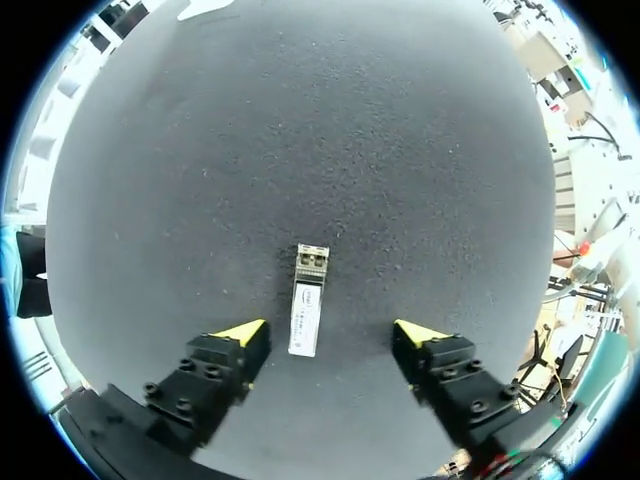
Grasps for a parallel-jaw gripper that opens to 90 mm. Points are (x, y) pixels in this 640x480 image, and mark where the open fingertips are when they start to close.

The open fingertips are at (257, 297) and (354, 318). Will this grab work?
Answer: Yes

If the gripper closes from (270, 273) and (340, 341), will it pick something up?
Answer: No

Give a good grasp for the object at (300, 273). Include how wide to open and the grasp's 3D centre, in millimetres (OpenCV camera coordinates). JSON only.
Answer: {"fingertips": [[270, 298], [343, 308]], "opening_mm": 36, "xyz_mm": [-11, 29, 97]}

